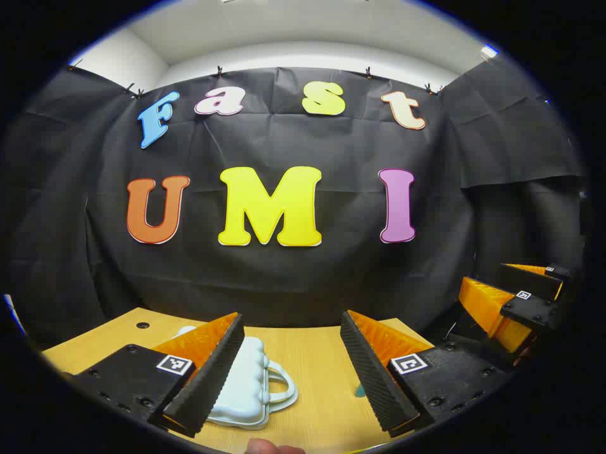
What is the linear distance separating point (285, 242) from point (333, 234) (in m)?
0.157

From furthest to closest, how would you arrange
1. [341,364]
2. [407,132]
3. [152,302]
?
[407,132] > [152,302] > [341,364]

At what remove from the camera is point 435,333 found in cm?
61.0

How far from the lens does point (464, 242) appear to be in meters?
0.611

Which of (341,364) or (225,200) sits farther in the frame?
(225,200)

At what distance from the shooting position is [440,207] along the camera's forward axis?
64.4cm

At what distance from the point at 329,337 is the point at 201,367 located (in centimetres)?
60.6

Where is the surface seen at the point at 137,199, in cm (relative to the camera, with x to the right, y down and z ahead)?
(-65.4, -12.7, 58.9)

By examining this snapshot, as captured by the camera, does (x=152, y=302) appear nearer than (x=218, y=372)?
No

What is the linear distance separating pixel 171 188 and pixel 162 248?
0.824 feet

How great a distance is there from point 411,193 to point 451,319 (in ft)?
2.104

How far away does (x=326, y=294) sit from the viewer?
627mm

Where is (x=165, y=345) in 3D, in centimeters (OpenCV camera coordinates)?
(-7.4, 7.3, 7.0)

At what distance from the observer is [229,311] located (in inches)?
23.79

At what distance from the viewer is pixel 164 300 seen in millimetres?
584

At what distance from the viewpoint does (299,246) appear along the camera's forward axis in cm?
62.5

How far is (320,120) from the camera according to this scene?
0.664 m
